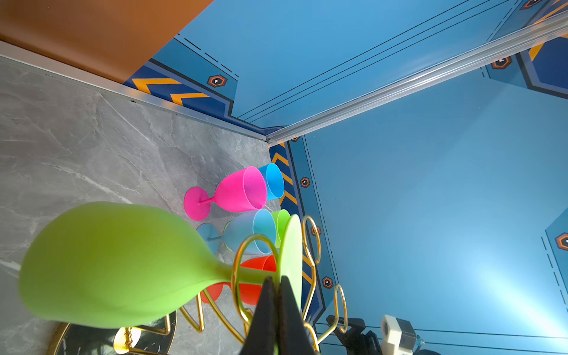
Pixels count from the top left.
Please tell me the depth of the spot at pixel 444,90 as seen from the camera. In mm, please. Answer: approx. 650 millimetres
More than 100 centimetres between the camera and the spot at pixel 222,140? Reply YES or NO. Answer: NO
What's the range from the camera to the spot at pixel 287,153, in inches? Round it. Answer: approx. 36 inches
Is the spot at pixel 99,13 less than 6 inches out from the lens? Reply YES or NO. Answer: NO
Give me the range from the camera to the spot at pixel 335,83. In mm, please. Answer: approx. 612 millimetres
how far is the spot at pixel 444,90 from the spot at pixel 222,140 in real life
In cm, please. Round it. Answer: approx. 73 centimetres
